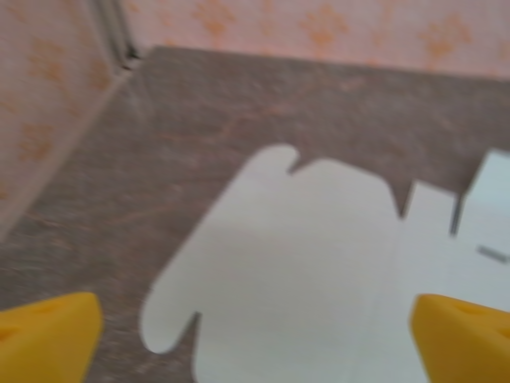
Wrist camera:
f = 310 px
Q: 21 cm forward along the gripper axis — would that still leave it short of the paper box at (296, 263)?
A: no
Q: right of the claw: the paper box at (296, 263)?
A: yes
